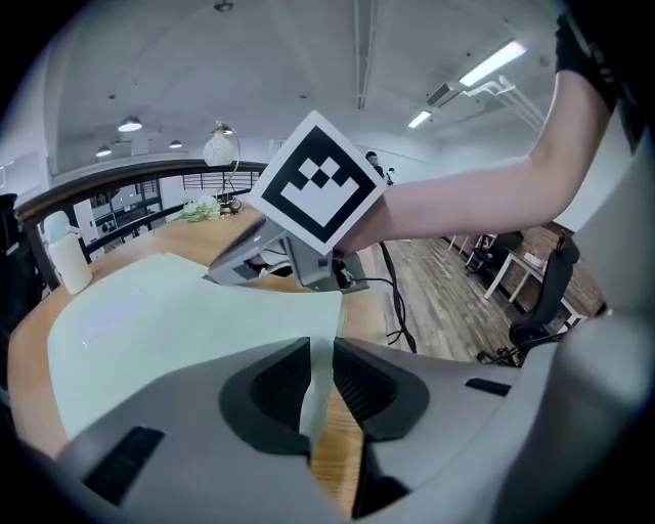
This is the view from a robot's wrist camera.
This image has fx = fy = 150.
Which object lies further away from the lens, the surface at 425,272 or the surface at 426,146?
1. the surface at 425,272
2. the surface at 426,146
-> 2
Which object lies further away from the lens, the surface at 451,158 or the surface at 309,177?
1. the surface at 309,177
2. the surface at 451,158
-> 2
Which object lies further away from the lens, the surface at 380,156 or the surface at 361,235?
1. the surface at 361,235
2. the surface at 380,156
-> 2
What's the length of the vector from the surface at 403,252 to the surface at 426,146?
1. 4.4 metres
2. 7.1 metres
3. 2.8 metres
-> 1
